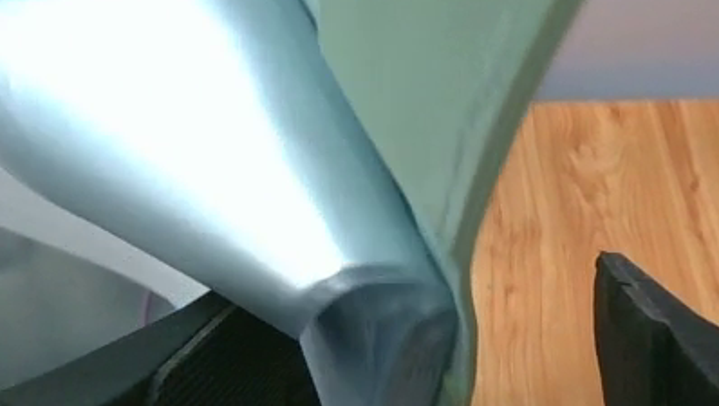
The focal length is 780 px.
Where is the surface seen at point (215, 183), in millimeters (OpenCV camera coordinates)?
(-20, -3, 114)

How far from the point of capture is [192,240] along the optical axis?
0.114m

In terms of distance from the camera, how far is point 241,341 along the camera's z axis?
0.379 feet

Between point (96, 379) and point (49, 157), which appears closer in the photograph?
point (96, 379)

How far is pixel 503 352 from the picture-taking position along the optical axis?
0.559m

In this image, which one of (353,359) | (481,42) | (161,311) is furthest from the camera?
(161,311)

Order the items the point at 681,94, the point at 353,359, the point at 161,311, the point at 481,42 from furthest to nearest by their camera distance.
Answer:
the point at 681,94
the point at 161,311
the point at 353,359
the point at 481,42

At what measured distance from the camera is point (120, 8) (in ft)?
0.442

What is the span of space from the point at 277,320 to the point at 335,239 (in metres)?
0.014

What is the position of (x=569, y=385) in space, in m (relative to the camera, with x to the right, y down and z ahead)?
(0.149, 0.128, 0.535)

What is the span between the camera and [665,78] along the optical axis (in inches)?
28.72

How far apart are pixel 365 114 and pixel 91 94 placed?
48 millimetres

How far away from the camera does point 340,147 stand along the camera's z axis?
11.3cm

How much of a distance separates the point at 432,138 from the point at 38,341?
58.2 centimetres

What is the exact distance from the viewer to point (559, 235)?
0.622 meters

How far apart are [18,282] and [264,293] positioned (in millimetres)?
594

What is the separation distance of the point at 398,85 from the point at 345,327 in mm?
36

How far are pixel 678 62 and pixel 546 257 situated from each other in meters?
0.264

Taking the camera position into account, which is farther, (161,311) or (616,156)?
(616,156)

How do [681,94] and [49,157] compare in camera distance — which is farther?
[681,94]

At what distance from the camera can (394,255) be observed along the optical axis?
10.2 centimetres

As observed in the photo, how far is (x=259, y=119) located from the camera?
117 mm

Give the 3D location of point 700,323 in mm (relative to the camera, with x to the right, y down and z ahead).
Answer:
(46, 17, 101)
